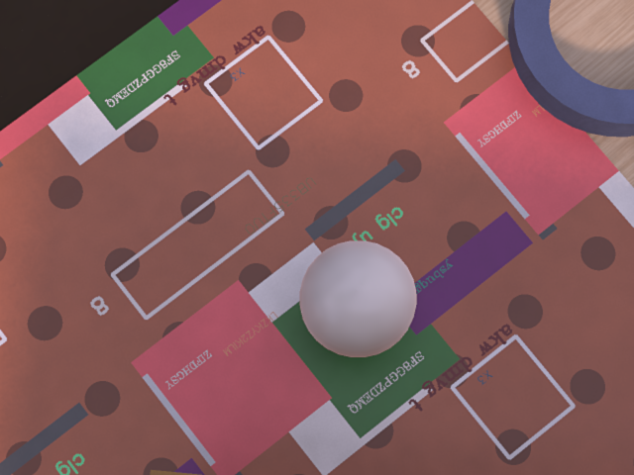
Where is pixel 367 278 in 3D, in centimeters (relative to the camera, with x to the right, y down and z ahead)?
(2.3, 1.9, 70.2)

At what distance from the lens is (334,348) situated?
28.25 inches

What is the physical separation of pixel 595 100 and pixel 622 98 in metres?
0.01

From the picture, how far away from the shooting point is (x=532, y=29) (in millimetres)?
762

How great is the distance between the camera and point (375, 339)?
0.71 m

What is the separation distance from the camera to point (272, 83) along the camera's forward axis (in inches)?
30.75

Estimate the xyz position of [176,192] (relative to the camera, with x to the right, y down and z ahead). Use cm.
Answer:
(-7.2, -2.3, 76.8)

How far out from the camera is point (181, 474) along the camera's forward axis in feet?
1.87

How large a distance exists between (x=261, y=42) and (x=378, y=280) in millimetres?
159

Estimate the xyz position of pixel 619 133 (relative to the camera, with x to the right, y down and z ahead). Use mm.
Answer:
(155, -54, 769)

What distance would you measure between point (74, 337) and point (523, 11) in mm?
281

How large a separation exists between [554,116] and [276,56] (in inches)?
5.80

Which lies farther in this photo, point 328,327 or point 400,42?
point 400,42

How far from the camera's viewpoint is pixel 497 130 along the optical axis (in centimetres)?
77.6

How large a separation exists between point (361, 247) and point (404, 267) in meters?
0.02

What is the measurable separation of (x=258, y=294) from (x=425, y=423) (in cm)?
10.6

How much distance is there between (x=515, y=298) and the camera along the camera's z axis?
2.484 feet

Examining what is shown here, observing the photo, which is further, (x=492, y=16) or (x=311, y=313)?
(x=492, y=16)

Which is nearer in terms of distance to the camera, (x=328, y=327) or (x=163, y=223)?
(x=328, y=327)

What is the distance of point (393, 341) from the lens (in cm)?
71.8

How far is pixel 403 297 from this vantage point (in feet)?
2.33
